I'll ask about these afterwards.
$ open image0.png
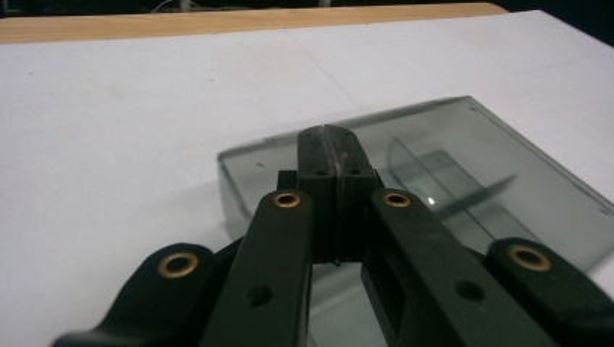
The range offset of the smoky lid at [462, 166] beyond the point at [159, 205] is 6.6 cm.
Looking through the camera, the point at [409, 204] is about 7.6 cm away.
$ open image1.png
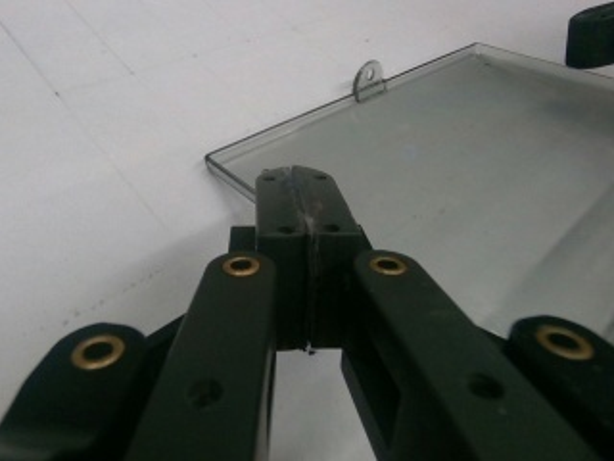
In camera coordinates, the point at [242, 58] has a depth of 18.8 cm.
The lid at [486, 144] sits 19.9 cm from the camera.
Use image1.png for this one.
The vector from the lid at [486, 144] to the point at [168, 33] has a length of 15.4 cm.
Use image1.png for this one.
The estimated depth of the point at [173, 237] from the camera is 12.6 cm.
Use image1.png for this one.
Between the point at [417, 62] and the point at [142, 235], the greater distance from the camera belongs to the point at [417, 62].
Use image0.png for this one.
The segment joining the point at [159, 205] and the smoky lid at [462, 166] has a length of 21.6 cm.
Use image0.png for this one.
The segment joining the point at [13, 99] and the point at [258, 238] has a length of 24.8 cm.
